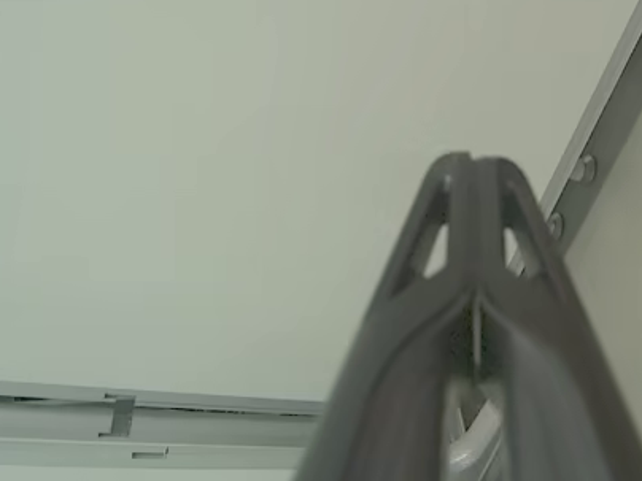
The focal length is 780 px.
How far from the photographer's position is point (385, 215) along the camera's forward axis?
0.864 m

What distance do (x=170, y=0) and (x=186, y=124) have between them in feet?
0.428

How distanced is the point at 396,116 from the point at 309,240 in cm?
18.2

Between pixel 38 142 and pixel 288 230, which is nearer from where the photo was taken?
pixel 38 142

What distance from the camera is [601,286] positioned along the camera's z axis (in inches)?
33.91

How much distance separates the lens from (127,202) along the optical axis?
83.2cm

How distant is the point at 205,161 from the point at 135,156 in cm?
6.6

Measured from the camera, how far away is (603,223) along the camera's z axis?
2.861 feet

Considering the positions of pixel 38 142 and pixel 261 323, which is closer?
pixel 38 142

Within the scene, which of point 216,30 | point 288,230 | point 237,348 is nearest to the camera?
point 216,30

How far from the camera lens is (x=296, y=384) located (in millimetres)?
1038

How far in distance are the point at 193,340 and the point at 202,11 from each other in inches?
16.52

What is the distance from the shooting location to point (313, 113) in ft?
2.547

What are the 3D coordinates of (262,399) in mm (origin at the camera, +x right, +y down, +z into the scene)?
(-68, 196, 1048)

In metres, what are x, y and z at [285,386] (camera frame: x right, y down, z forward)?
(-0.041, 0.180, 1.039)

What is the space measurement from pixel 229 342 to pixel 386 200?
0.269m

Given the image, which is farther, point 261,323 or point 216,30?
point 261,323

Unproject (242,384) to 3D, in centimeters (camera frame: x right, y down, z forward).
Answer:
(-9.3, 17.4, 103.1)

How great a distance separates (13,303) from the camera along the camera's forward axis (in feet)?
2.981

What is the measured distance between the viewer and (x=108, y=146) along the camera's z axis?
0.787 meters

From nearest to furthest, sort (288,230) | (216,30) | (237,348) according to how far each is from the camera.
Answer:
1. (216,30)
2. (288,230)
3. (237,348)

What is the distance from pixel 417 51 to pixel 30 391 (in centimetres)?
60.8

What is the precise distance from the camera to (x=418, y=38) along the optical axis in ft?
2.381
